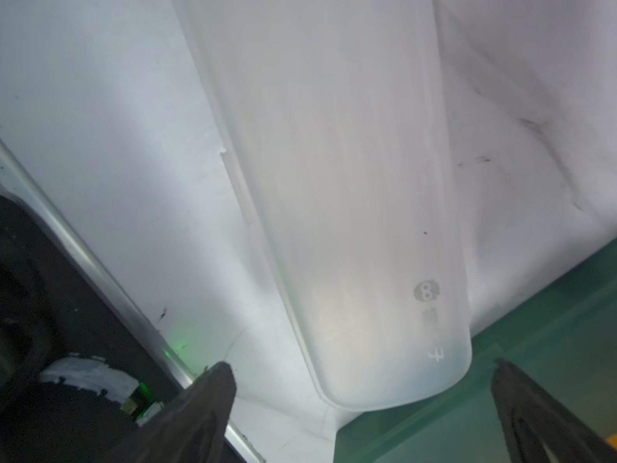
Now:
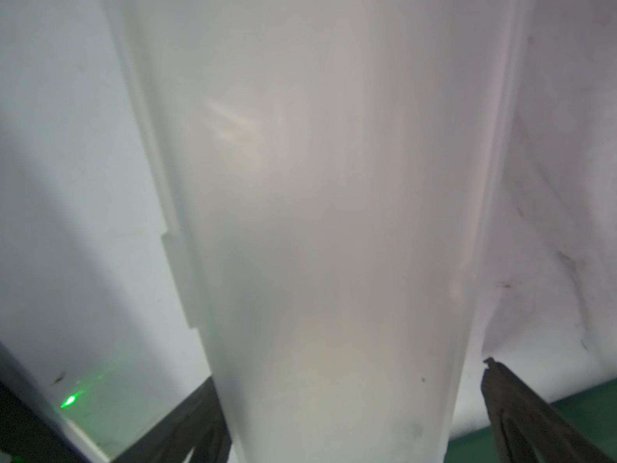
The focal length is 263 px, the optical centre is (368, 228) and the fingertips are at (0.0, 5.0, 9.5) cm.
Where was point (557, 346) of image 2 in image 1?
[551, 214]
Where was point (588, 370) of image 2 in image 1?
[590, 231]
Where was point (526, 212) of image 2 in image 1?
[481, 89]
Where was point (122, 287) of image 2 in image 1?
[198, 224]
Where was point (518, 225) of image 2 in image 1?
[478, 103]
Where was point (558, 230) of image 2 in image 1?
[513, 99]
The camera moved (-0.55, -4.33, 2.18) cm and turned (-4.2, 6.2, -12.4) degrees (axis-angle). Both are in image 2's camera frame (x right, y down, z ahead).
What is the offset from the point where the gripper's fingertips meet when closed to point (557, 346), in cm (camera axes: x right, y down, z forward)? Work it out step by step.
Match in image 1: (551, 214)
Lens distortion: small
Without the rotation = (551, 214) rotated by (4.2, -6.2, 12.4) degrees = (513, 231)
Disparity in y = 231 − 346 = -115 px
Pixels from centre = 231 − 228 = 3 px
Depth = (focal length × move down − pixels from centre × move ahead) ÷ disparity = (263 × (-4.33) − 3 × 2.18) ÷ (-115) = (-1138.79 − 6.54) ÷ (-115) = -1145.33 ÷ (-115) = 10.0 cm
Right of the camera ≈ 7.2 cm
Down from the camera ≈ 4.2 cm
Offset = (right, down, depth) − fingertips = (7.2, 4.2, 10.0) − (0.0, 5.0, 9.5) = (7.2, -0.8, 0.5) cm
Between the fingers? no
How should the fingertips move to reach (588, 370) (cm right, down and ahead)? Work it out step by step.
Match in image 1: (590, 231)
Lens distortion: small
Without the rotation = (590, 231) rotated by (4.2, -6.2, 12.4) degrees = (541, 253)
Disparity in y = 253 − 370 = -117 px
Pixels from centre = 253 − 228 = 25 px
Depth = (focal length × move down − pixels from centre × move ahead) ÷ disparity = (263 × (-4.33) − 25 × 2.18) ÷ (-117) = (-1138.79 − 54.5) ÷ (-117) = -1193.29 ÷ (-117) = 10.2 cm
Right of the camera ≈ 8.6 cm
Down from the camera ≈ 5.2 cm
Offset = (right, down, depth) − fingertips = (8.6, 5.2, 10.2) − (0.0, 5.0, 9.5) = (8.6, 0.2, 0.7) cm
Between the fingers? no
